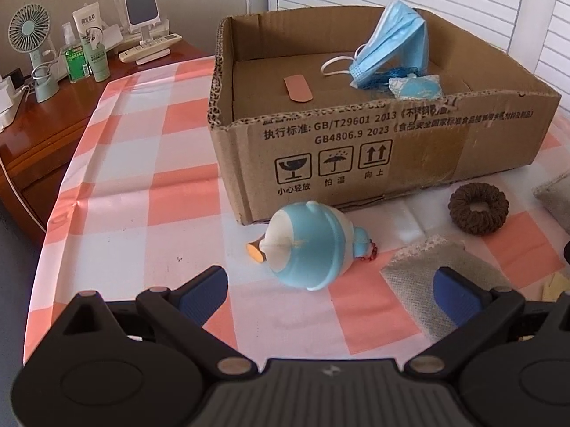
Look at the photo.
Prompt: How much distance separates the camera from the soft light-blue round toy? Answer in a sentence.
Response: From the viewpoint of this photo, the soft light-blue round toy is 0.152m away.

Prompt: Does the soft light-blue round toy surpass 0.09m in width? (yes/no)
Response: no

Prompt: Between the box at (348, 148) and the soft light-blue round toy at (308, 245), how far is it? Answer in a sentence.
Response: The 3D distance between the soft light-blue round toy at (308, 245) and the box at (348, 148) comes to 0.061m.

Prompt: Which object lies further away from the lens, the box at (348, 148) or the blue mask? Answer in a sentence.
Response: For the box at (348, 148) versus the blue mask, the deeper object is the blue mask.

